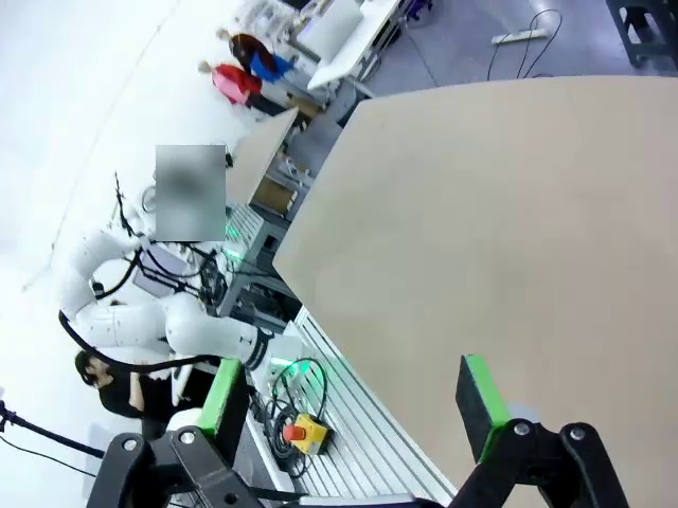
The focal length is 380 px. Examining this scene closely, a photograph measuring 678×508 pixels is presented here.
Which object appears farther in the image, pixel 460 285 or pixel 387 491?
pixel 387 491

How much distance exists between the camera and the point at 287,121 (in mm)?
1994

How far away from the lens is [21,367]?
2.501 metres

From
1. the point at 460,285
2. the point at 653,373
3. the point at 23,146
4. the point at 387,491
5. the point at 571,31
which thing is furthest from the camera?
the point at 23,146

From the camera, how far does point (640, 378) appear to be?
27.7 cm

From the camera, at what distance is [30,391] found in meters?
2.361

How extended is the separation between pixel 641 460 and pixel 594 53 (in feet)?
6.443

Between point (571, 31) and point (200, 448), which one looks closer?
point (200, 448)

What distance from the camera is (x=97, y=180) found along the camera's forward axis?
427.2cm

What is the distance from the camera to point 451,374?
48.0cm

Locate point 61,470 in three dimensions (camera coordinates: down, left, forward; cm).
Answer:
(160.9, 212.7, 206.6)

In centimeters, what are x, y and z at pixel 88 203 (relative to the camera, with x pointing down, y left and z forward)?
(-75.3, 331.9, 429.7)

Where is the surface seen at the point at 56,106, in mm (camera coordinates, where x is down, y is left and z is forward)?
(-1967, 3605, 3667)

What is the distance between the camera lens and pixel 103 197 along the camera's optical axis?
14.351ft

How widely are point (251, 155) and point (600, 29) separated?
2.295m

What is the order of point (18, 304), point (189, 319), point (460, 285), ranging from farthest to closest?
point (18, 304)
point (189, 319)
point (460, 285)

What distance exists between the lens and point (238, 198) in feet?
7.147

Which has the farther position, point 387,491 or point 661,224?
point 387,491

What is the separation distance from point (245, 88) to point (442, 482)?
4906 mm

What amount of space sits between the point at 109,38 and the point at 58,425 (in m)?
4.430

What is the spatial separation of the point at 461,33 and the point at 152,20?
3.820 m

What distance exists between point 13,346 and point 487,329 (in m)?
4.000

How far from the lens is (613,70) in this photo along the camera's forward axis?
1.293 m
